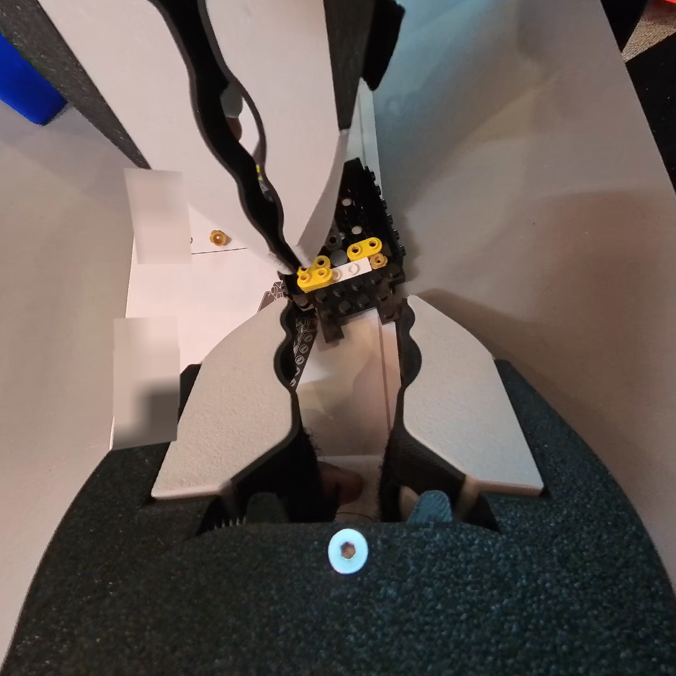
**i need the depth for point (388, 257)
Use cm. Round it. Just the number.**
15

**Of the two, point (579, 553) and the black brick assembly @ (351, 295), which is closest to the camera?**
point (579, 553)

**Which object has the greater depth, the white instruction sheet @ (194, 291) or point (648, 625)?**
white instruction sheet @ (194, 291)

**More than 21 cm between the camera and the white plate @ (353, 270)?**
no

